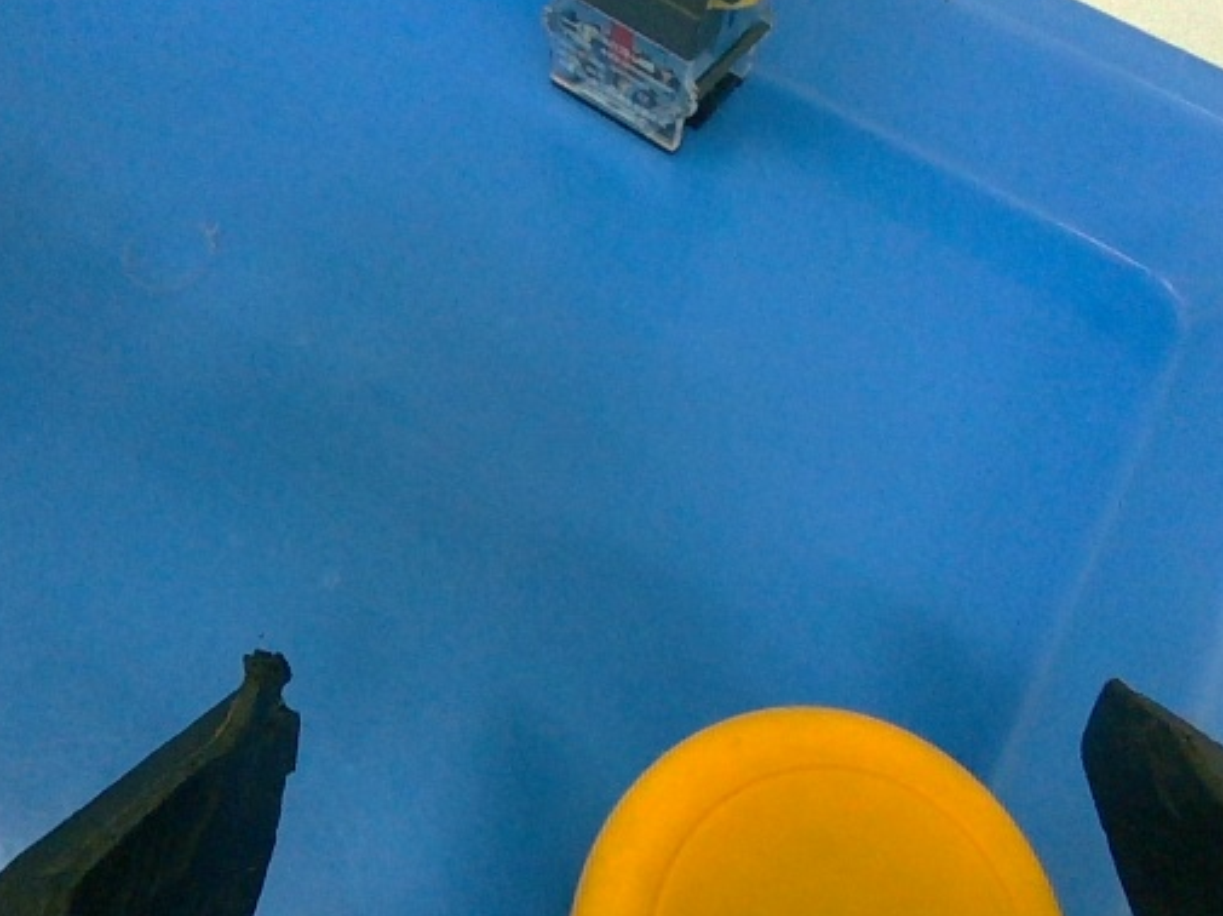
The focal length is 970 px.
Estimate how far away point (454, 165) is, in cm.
19.3
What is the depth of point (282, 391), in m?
0.169
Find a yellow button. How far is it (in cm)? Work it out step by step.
Location: (819, 888)
Edge pixels: (580, 879), (1047, 879)
Size in the image = 1047 - 580 = 467 px
True size ~ 3.7 cm
Depth = focal length * true size / size in the image = 970 * 3.7 / 467 = 7.7 cm
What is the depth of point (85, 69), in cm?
19.8
